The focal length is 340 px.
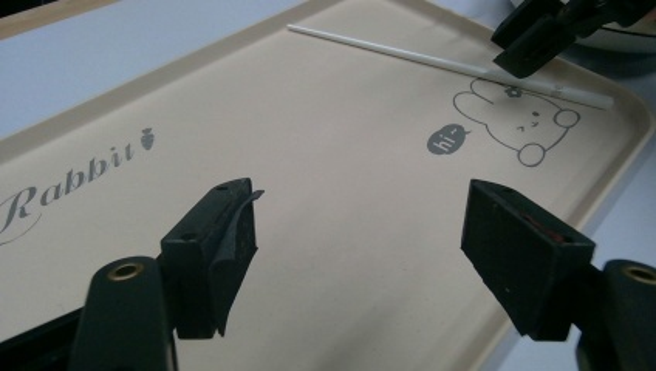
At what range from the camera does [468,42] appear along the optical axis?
32.5 cm

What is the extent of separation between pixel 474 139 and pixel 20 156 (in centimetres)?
34.1

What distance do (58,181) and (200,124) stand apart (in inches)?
4.09

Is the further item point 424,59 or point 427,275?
point 424,59

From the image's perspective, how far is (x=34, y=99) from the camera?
0.883 ft

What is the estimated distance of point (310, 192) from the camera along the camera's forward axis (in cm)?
23.6

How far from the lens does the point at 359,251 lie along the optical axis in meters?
0.214

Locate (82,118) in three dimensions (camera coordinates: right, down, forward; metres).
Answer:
(-0.192, -0.053, 0.260)

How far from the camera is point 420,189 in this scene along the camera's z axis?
0.785ft

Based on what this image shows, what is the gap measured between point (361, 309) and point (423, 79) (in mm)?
208

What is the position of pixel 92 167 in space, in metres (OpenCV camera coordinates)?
(-0.169, -0.013, 0.239)

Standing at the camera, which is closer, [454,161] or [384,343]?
[384,343]

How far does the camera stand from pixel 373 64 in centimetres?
31.0

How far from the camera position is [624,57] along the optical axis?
31.6 centimetres

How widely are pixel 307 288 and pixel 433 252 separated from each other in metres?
0.084

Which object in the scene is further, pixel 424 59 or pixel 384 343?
pixel 424 59

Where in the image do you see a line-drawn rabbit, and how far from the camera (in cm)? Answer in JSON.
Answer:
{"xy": [515, 118], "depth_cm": 27.7}

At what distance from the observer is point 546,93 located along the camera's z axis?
29.2 cm
